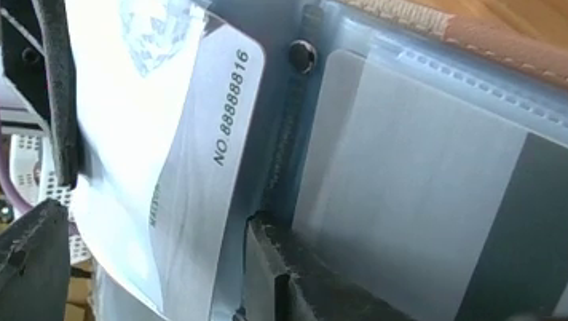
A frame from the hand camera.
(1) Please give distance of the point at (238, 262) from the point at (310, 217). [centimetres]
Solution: 2.4
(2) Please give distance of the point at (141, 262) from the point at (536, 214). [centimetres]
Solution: 9.5
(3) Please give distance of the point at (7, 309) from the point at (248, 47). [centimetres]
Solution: 5.8
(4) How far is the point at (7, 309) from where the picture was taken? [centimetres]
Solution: 9.1
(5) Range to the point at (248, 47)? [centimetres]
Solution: 11.8
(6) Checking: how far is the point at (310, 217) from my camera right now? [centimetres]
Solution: 12.8
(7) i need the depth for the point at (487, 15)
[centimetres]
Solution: 26.6
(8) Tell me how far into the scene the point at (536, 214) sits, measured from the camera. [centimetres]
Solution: 10.0
